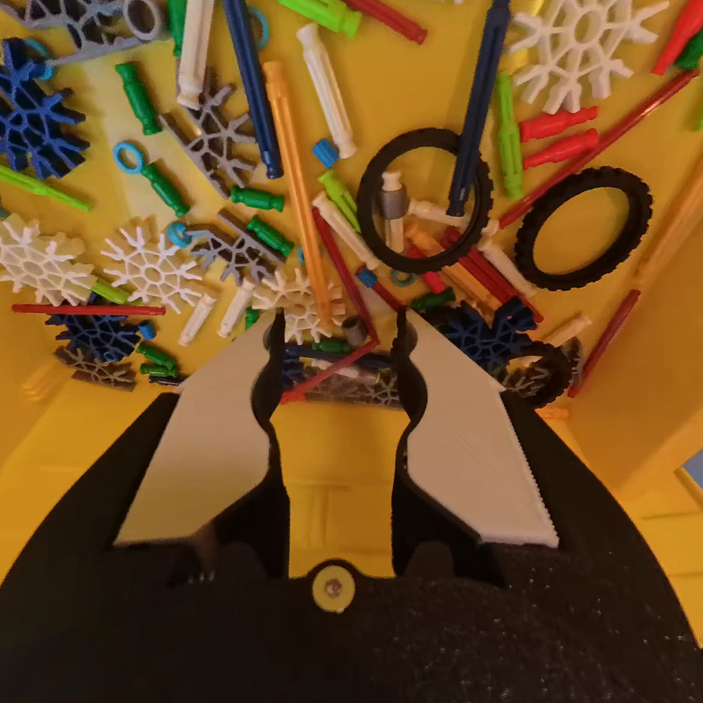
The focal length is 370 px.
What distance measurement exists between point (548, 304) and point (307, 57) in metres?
0.129

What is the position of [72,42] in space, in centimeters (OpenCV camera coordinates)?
(-7.5, -8.3, 9.9)

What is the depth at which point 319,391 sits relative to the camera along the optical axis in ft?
0.626

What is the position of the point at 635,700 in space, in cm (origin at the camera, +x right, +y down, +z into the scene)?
(3.3, 4.0, 4.3)

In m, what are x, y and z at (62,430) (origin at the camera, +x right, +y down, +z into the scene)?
(-0.134, 0.037, 0.169)

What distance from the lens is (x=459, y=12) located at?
10.1 cm

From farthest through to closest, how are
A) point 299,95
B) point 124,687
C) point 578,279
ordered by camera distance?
point 578,279 > point 299,95 > point 124,687

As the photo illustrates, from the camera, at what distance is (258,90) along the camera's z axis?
0.341 feet

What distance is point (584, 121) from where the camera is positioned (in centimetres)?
11.8

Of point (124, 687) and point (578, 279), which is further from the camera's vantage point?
point (578, 279)

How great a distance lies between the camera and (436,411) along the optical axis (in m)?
0.089

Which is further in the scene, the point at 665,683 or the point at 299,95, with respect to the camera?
the point at 299,95

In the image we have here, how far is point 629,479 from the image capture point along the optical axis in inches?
6.54

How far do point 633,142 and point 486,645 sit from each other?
148mm

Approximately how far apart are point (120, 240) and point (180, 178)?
0.035 metres

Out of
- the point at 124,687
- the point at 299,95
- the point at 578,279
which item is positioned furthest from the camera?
the point at 578,279

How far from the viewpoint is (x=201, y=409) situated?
88 millimetres

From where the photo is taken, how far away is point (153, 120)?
4.38 inches

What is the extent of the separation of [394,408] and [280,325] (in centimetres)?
9.3

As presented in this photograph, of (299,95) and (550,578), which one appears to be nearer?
(550,578)

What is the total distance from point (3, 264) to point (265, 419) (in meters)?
0.122

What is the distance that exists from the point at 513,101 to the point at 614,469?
15.9 centimetres

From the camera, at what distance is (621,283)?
0.156 metres
